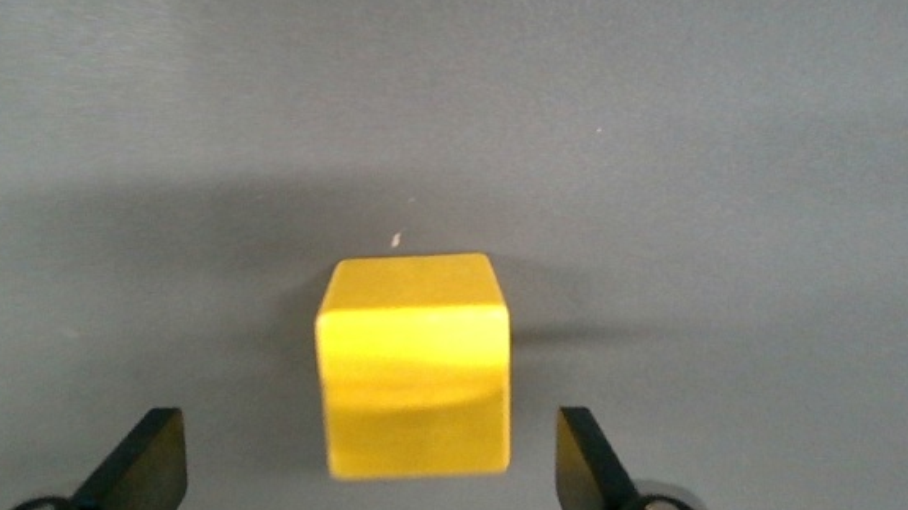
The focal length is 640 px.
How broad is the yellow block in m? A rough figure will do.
0.05
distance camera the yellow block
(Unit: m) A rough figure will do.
0.16
